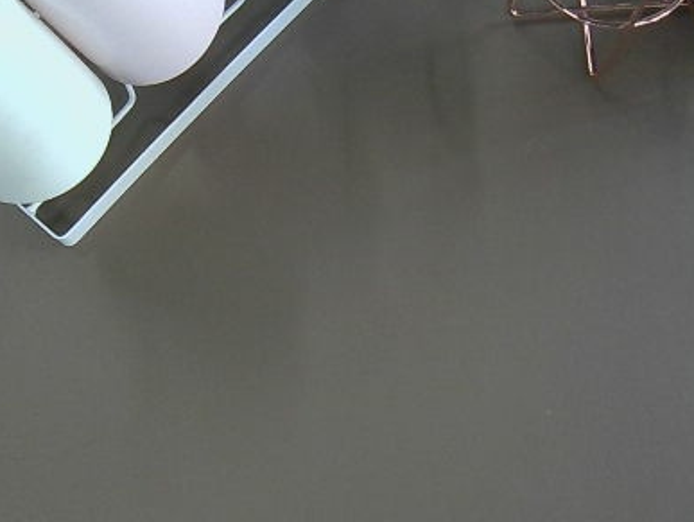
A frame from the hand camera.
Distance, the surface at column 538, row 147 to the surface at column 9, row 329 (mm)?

It's about 303 millimeters.

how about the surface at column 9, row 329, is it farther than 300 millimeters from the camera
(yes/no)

yes

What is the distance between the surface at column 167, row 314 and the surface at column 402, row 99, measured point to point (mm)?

Just about 176 millimeters.

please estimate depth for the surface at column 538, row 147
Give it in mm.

That's 464 millimeters.

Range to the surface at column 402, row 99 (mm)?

Approximately 474 millimeters.

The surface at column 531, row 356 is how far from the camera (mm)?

The surface at column 531, row 356 sits about 433 millimeters away.

